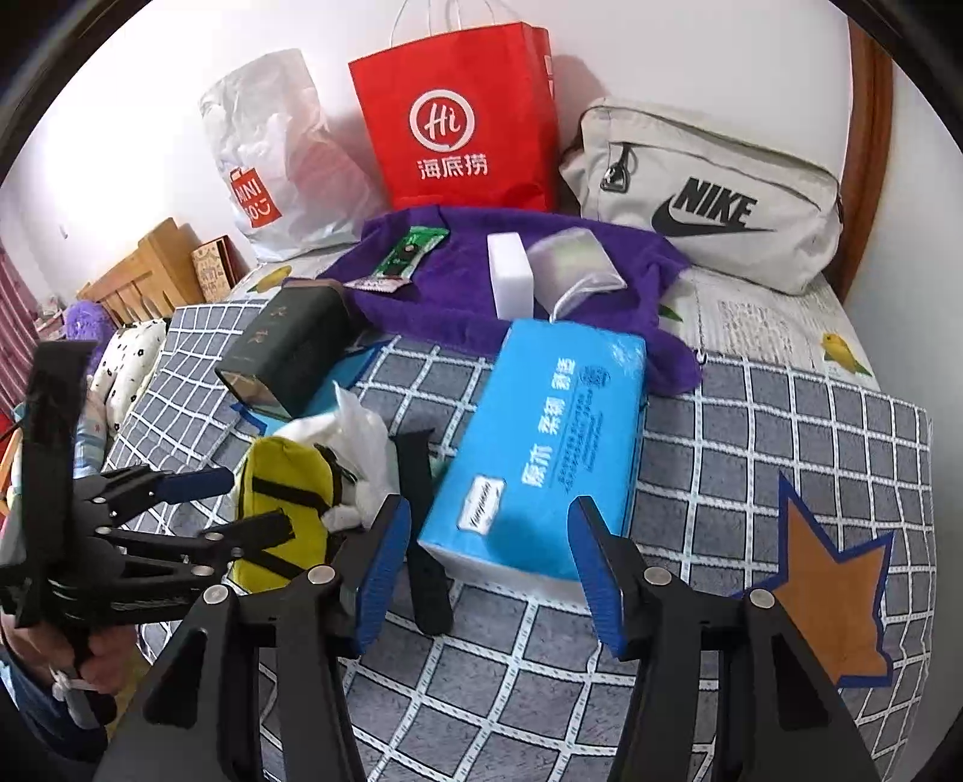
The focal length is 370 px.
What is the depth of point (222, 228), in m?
0.663
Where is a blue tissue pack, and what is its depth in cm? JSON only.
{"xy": [541, 445], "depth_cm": 17.5}
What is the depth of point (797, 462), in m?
0.197
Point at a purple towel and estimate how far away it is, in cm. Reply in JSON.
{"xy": [596, 310], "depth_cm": 30.6}
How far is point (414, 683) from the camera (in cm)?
16.0
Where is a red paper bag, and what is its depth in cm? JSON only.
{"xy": [463, 121], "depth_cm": 33.6}
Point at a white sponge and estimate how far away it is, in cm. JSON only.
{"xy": [510, 277], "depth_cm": 27.6}
